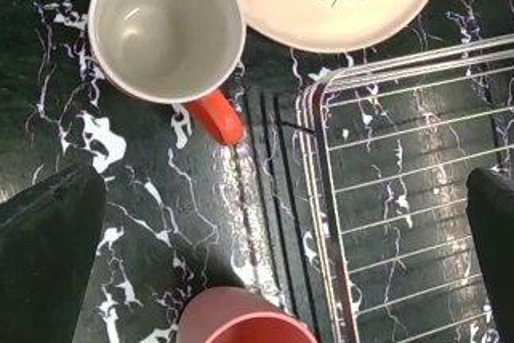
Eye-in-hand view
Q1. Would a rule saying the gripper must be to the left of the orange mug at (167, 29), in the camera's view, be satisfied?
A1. No.

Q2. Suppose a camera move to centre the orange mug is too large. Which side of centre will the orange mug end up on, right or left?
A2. Right.

